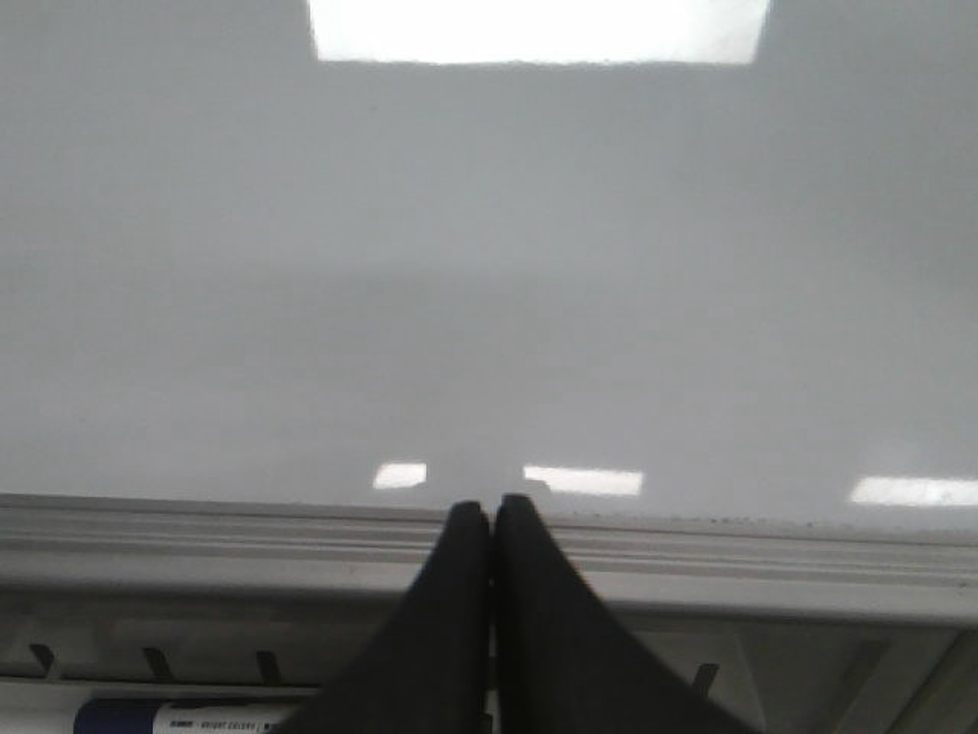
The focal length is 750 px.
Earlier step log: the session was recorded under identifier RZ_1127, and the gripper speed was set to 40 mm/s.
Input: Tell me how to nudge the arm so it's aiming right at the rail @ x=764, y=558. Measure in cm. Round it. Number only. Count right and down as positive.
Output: 6, 4
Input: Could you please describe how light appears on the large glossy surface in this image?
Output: Several bright white reflections are visible on the glossy surface, including one at the top edge of the image.
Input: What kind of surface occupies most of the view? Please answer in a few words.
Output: A glossy whiteboard.
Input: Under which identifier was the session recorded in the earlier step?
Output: The session was recorded under the identifier RZ_1127.
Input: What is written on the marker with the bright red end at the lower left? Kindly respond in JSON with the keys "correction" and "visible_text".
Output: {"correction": "The end of the marker is dark blue, not bright red.", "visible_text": "BRIGHT COLORS"}
